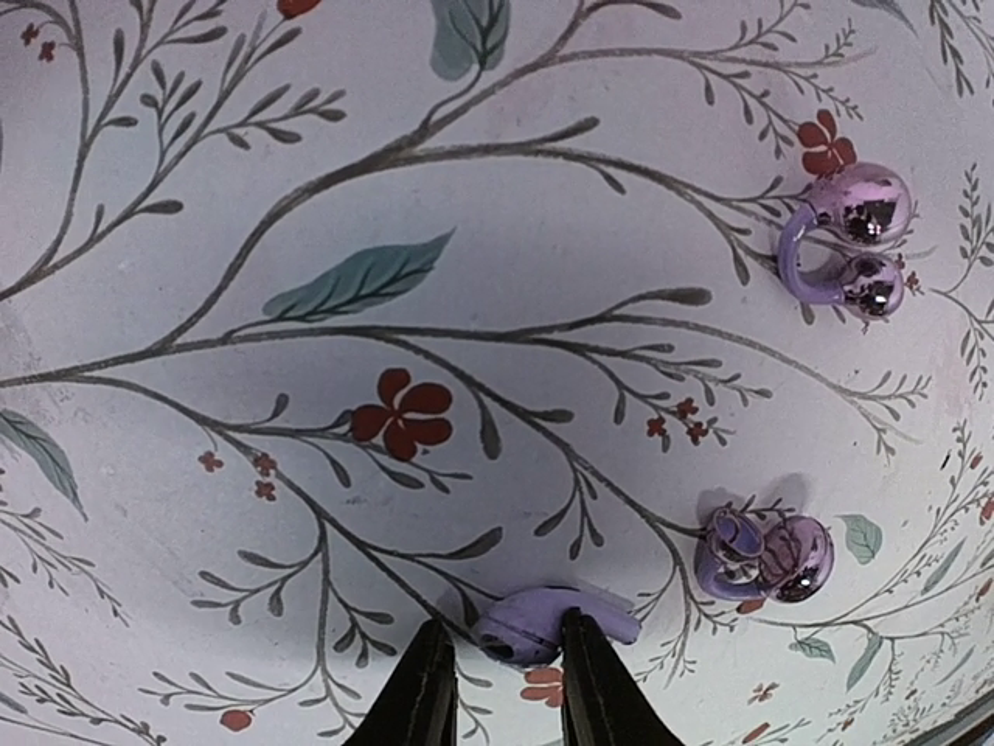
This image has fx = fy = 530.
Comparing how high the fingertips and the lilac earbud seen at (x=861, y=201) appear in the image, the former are lower.
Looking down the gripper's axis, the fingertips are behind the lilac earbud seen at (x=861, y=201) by 1 centimetre.
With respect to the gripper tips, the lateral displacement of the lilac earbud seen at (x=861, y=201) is 6 centimetres right.
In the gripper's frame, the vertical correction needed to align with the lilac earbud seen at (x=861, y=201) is 8 centimetres up.
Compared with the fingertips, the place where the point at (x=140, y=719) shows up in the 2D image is lower.
